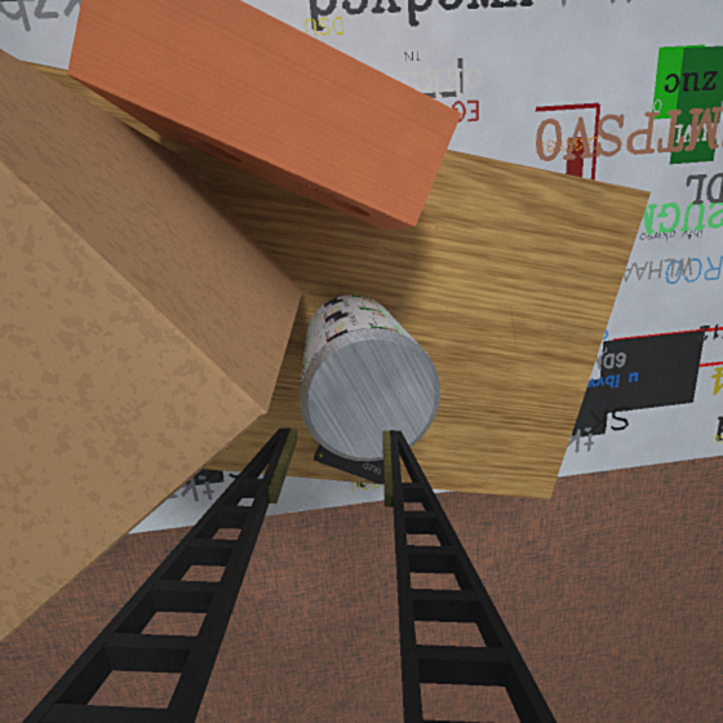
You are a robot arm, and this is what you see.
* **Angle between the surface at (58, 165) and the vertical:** 0°
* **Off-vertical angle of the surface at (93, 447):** 90°
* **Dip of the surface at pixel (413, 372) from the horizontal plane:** 0°
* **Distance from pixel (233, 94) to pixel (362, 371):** 12.7 centimeters
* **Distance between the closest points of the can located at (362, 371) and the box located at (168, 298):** 1.6 centimeters
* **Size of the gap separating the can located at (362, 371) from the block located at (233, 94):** 4.6 centimeters
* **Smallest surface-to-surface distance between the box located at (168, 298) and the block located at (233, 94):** 0.7 centimeters
